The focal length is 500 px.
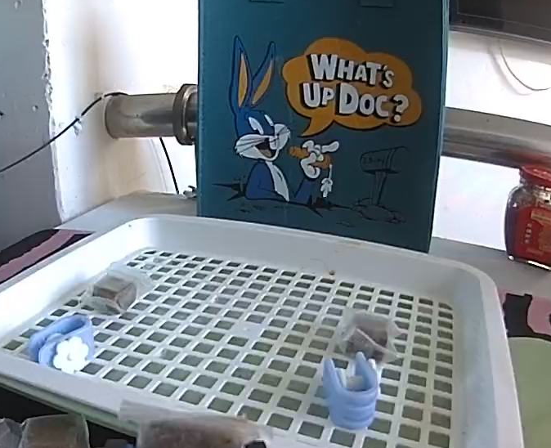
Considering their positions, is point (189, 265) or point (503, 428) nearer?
point (503, 428)

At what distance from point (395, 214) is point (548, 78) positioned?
4.181 feet

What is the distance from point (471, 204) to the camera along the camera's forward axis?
1.57 meters

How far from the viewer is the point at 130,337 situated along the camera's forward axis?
0.29 m

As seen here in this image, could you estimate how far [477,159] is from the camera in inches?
22.33

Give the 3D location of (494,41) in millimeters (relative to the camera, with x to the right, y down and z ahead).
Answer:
(703, -600, 1417)

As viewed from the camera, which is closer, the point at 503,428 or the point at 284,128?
the point at 503,428

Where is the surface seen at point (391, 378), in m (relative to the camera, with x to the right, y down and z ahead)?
(0.067, 0.084, 0.268)

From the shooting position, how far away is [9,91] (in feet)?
1.79

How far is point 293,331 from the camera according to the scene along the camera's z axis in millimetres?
312

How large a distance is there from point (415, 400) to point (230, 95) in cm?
37.5

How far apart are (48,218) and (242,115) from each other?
10.70 inches

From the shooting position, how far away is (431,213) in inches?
18.94

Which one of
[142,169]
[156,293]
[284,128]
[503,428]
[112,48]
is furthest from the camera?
[142,169]

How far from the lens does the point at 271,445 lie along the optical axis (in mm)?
175

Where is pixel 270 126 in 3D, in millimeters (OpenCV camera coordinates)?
(-3, -103, 525)

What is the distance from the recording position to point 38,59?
527 mm

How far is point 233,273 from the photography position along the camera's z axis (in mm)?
395

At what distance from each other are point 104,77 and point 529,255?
568mm

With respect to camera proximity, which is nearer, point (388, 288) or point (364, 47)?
point (388, 288)

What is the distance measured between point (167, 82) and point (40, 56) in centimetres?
29.8

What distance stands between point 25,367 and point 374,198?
0.38 m

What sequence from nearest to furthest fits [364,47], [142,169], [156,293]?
[156,293] → [364,47] → [142,169]
